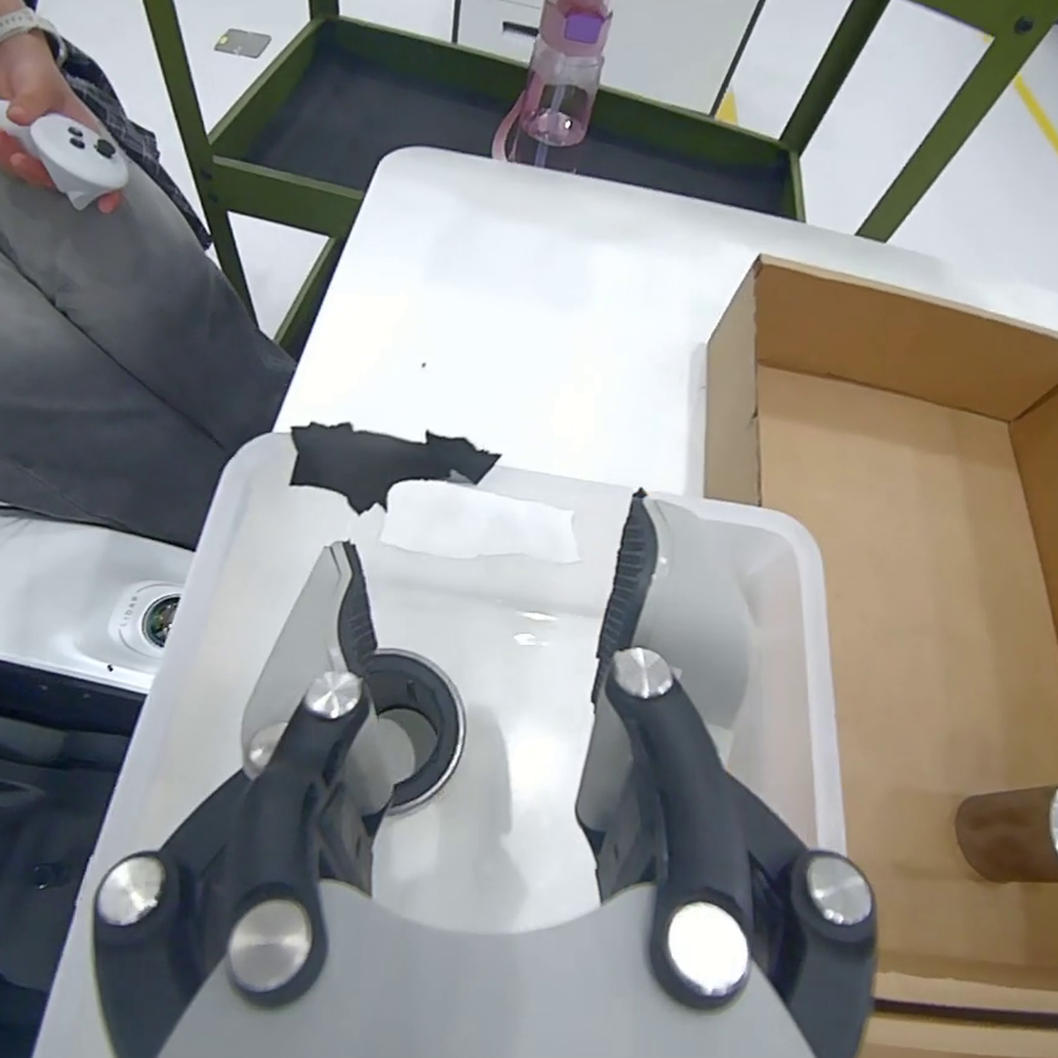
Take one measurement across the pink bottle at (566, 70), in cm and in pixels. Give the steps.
Actual span ≈ 7.3 cm
Edge pixels: (532, 59), (598, 82)
Span in the image = √((598 − 532)² + (82 − 59)²) = 70 px
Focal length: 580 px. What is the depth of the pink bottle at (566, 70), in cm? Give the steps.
Distance = focal length × actual span / span in the image = 580 × 7.3 / 70 = 60.5 cm
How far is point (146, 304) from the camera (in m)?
0.52
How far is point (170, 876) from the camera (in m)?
0.07
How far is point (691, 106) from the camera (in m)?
1.56
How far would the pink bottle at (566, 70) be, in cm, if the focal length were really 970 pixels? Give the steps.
Distance = focal length × actual span / span in the image = 970 × 7.3 / 70 = 101.2 cm
